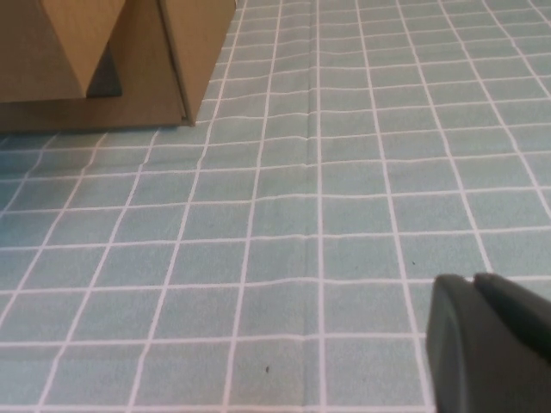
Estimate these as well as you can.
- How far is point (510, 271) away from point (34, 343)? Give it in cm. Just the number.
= 27.1
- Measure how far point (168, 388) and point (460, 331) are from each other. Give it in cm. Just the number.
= 21.3
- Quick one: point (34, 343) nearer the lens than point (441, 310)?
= No.
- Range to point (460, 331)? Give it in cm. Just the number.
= 7.7
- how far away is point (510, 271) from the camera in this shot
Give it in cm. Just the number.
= 29.6
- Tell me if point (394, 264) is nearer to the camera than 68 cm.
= Yes.
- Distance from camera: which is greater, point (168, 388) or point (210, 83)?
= point (210, 83)
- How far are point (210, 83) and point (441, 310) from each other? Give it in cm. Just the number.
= 45.5
